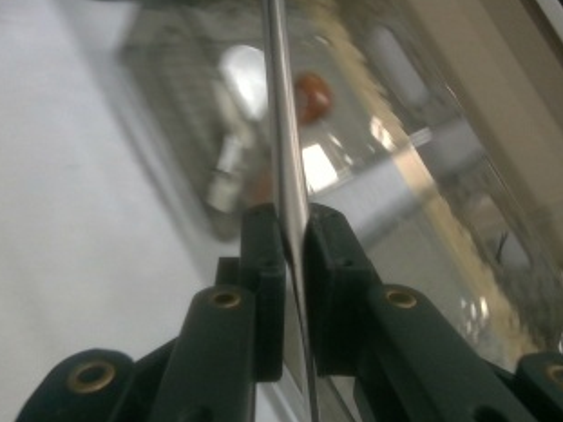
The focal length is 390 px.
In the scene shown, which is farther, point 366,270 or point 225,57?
point 225,57

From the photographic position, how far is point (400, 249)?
363mm

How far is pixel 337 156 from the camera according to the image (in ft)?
1.164

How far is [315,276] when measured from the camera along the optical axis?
8.4cm

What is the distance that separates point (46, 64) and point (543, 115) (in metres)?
1.564

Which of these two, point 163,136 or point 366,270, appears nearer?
point 366,270

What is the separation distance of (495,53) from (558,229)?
25.74 inches

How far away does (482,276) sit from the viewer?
0.409m

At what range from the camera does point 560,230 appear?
4.739 ft

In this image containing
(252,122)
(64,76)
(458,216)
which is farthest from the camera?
(458,216)

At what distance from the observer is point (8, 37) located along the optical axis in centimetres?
21.2

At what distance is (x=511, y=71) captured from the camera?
1.392 meters

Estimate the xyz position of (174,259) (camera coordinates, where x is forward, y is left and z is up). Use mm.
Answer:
(224, 62, -28)

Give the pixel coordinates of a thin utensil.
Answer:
[279,100]

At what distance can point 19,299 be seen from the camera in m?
0.170

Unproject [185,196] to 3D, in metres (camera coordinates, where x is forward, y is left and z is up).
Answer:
(0.244, 0.060, 0.009)

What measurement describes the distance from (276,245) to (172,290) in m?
0.147

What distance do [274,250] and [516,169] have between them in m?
1.629
